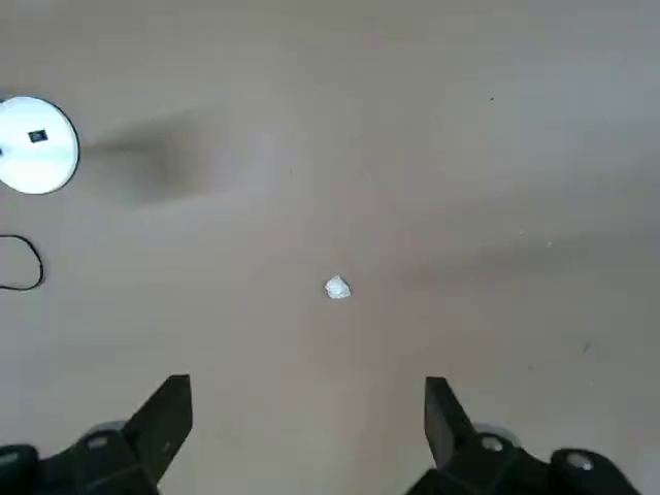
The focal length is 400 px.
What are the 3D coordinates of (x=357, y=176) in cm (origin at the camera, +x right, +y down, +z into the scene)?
(3.7, -11.0, 57.7)

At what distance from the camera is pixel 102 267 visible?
24.47 inches

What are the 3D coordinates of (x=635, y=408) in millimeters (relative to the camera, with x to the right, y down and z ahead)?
(468, 240, 611)

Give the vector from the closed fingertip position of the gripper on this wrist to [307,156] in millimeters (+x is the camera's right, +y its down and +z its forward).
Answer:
(-26, -190, 420)

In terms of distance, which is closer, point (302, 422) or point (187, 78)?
point (187, 78)

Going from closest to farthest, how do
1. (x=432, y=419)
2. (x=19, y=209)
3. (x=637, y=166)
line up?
(x=432, y=419) → (x=637, y=166) → (x=19, y=209)

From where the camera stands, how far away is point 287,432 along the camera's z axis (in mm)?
650

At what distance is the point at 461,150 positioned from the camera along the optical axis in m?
0.56

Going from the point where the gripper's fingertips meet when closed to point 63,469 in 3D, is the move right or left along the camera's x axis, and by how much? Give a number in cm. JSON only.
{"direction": "left", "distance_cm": 5.5}

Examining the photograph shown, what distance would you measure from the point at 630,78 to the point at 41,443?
1.07 metres

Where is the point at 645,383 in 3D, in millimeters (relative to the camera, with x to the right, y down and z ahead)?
(476, 198, 603)

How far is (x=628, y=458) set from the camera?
2.048ft

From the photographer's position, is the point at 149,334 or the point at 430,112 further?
the point at 149,334

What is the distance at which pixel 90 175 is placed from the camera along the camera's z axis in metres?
0.60

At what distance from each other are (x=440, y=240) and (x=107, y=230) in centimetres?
50.5

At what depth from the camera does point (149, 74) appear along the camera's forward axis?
570mm

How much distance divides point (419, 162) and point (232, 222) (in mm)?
286

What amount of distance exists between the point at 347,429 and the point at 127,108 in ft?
1.95

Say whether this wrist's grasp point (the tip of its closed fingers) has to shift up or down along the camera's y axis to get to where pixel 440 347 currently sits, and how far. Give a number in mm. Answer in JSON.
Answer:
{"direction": "down", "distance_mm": 93}

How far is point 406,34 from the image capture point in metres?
0.54

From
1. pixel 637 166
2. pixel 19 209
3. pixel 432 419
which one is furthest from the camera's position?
pixel 19 209

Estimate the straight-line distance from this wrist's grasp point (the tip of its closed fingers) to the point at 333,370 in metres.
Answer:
0.49

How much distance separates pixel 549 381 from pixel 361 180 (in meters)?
0.42

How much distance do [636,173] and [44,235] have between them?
0.88m

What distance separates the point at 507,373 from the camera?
0.61 m

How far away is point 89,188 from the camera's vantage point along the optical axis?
0.60 metres

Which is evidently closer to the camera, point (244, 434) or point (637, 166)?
point (637, 166)
